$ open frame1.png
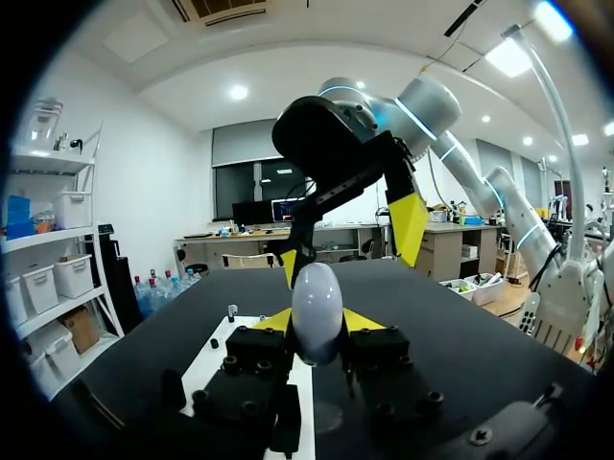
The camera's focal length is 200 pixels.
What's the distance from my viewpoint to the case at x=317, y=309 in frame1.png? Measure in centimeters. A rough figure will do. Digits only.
9
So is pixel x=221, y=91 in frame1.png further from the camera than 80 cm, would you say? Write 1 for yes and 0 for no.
1
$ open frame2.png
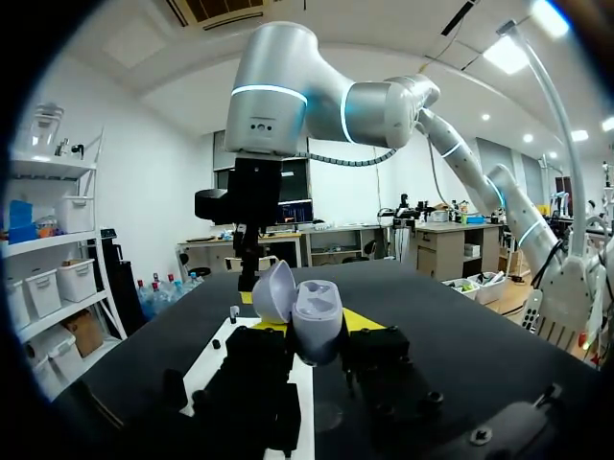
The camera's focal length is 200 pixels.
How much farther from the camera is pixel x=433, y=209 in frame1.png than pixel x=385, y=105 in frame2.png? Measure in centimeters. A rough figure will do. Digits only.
172
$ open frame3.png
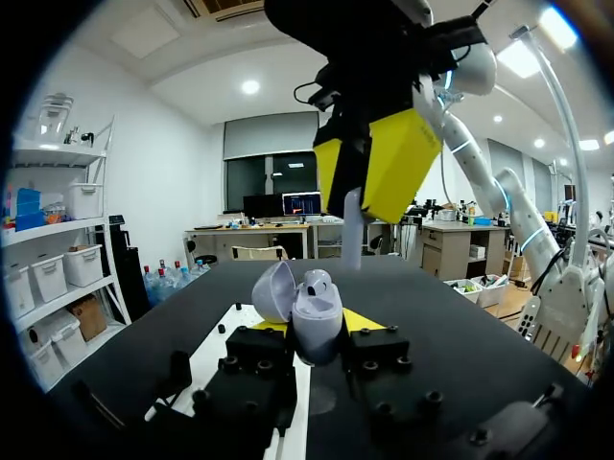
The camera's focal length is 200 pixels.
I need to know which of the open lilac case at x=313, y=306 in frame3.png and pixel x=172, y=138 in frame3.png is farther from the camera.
pixel x=172, y=138 in frame3.png
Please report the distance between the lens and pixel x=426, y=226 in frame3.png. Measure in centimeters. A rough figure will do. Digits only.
181
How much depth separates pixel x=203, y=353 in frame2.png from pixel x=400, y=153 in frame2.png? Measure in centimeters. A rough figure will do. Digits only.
251
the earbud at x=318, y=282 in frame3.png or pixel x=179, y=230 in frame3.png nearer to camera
earbud at x=318, y=282 in frame3.png
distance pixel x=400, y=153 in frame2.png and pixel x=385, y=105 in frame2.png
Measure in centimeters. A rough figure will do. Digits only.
299
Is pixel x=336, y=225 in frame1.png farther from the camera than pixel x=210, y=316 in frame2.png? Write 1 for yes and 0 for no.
1
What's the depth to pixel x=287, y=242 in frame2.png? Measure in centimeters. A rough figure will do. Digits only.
238
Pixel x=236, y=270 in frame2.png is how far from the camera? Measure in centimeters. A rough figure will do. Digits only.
147
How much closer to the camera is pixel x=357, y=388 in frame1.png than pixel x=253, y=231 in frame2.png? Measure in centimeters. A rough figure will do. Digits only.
18
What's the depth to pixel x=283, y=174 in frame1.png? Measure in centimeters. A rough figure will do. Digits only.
298
